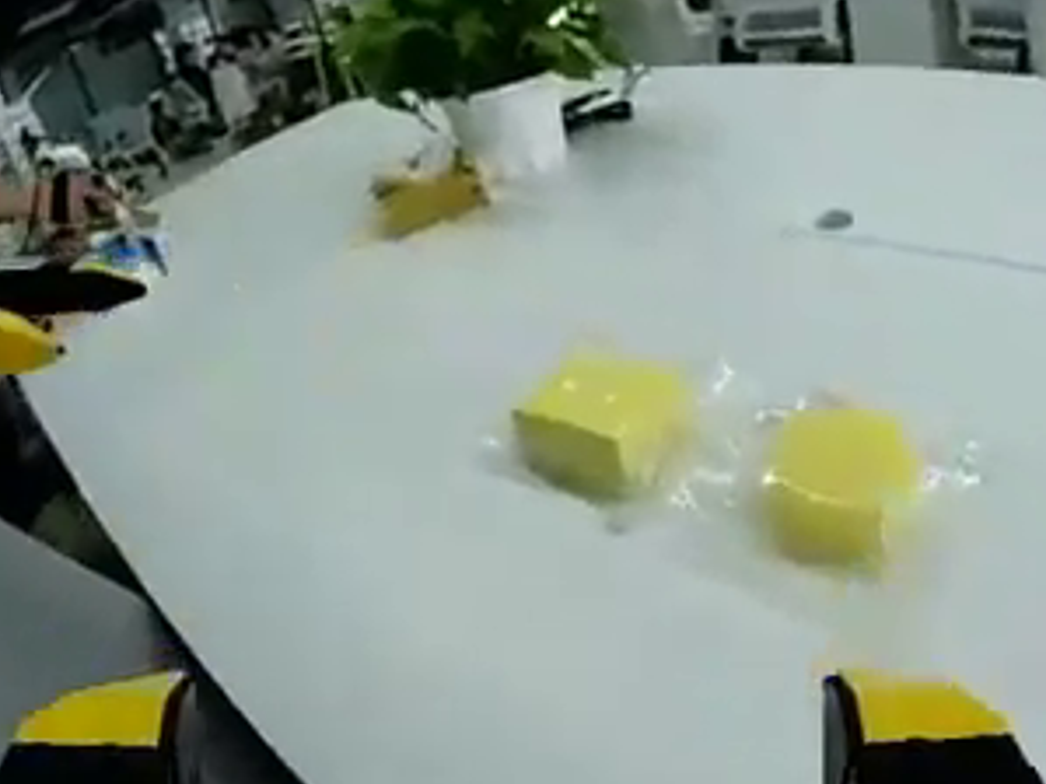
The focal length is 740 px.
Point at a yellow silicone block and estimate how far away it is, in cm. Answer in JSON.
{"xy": [599, 425], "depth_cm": 40.9}
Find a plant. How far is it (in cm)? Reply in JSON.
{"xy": [491, 15], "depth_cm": 80.9}
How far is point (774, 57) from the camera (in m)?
3.11
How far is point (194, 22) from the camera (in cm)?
504.8
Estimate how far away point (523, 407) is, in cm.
44.1
